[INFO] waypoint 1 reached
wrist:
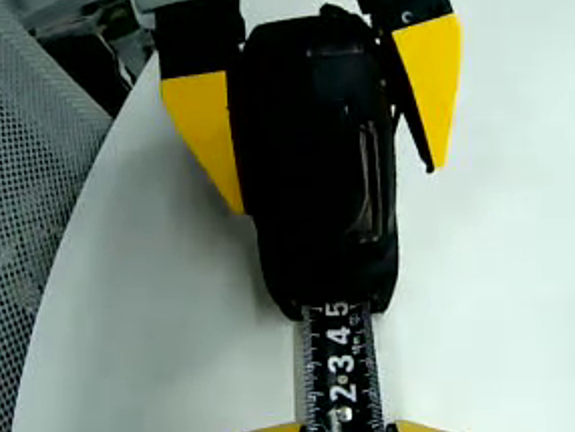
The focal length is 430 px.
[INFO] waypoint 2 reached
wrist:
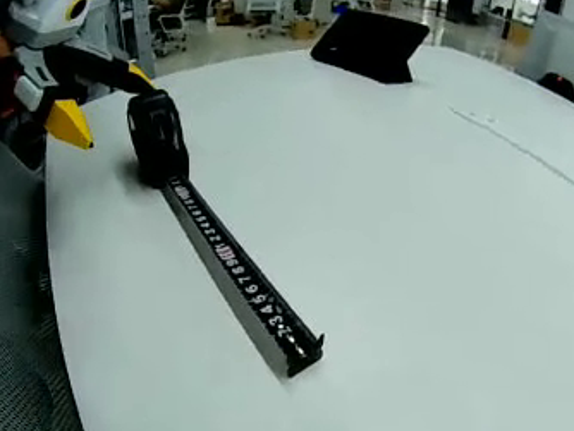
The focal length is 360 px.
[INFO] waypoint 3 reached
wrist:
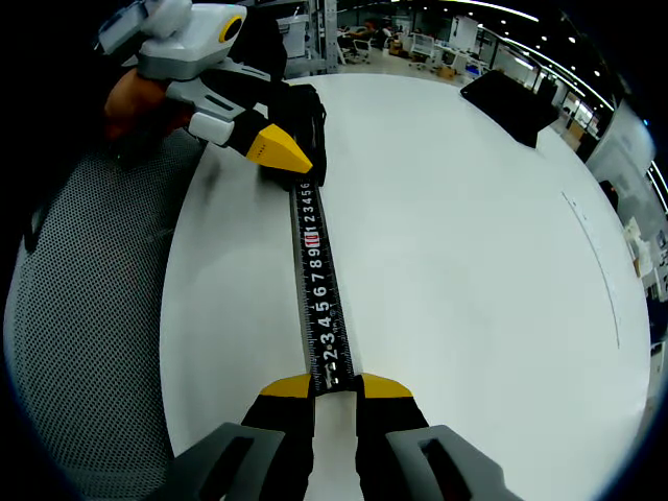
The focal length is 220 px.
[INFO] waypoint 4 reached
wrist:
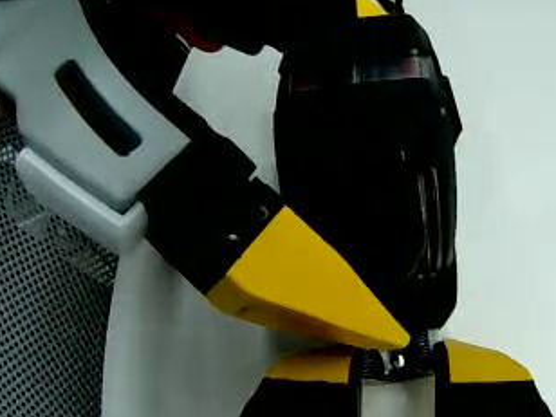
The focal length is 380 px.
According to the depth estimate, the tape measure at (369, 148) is 9.9 centimeters from the camera.
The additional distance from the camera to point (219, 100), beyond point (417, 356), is 13.3 centimeters.
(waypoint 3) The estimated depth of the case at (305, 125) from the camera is 16.4 centimeters.
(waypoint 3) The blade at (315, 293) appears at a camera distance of 13.0 centimeters.
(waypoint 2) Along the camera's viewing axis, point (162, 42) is 381.9 centimeters out.
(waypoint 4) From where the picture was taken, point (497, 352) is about 8.7 centimeters away.
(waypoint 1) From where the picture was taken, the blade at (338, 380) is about 12.4 centimeters away.
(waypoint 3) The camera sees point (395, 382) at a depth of 9.1 centimeters.
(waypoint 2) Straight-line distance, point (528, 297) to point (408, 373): 12.5 centimeters.
